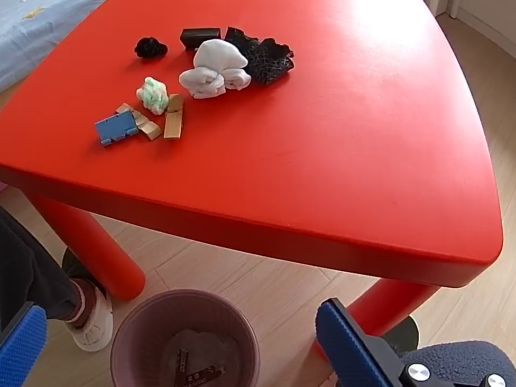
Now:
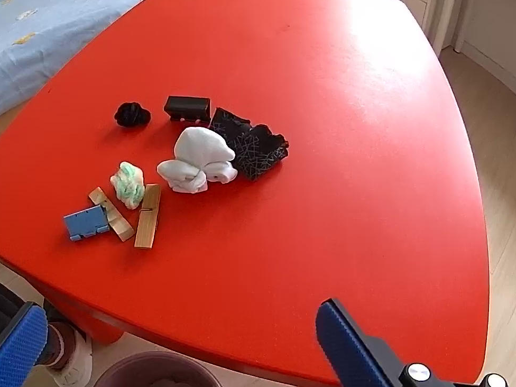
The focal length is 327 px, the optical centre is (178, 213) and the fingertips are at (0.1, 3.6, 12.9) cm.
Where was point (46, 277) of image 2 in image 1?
[80, 180]
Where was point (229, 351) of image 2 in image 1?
[263, 220]
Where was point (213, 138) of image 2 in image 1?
[228, 46]
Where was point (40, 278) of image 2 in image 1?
[73, 182]
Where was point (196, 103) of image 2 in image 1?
[208, 32]
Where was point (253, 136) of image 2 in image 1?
[262, 47]
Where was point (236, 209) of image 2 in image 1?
[252, 108]
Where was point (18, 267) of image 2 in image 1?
[51, 178]
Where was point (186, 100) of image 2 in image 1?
[199, 30]
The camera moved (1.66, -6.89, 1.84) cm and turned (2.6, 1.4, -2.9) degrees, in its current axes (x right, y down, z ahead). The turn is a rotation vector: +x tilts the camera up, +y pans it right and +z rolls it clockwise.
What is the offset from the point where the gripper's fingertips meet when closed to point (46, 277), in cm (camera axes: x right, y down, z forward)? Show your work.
In image 1: (80, 180)
Lens distortion: too large to triangulate
Estimated depth ≈ 23.2 cm
Right of the camera ≈ -10.1 cm
Down from the camera ≈ 4.9 cm
Offset = (right, down, depth) − fingertips = (-10.1, 4.9, 23.2) − (0.1, 3.6, 12.9) = (-10.2, 1.3, 10.3) cm
If I closed now, would that point be between the fingertips? no
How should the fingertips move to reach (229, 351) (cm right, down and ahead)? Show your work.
In image 1: (263, 220)
Lens distortion: too large to triangulate
Estimated depth ≈ 18.4 cm
Right of the camera ≈ 3.1 cm
Down from the camera ≈ 8.4 cm
Offset = (right, down, depth) − fingertips = (3.1, 8.4, 18.4) − (0.1, 3.6, 12.9) = (3.0, 4.8, 5.5) cm
If I closed now, would that point be between the fingertips? no
